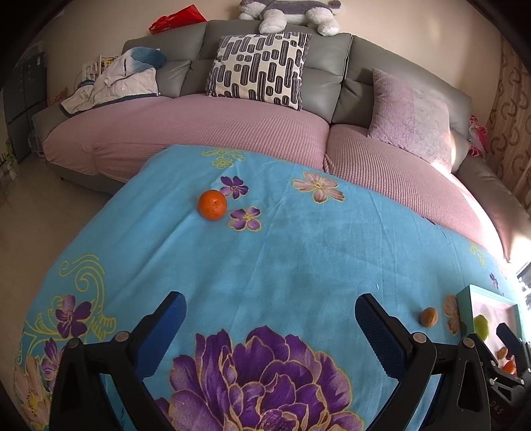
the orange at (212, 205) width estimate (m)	0.04
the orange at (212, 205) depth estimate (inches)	9
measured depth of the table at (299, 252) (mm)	230
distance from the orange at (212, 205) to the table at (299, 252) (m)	0.11
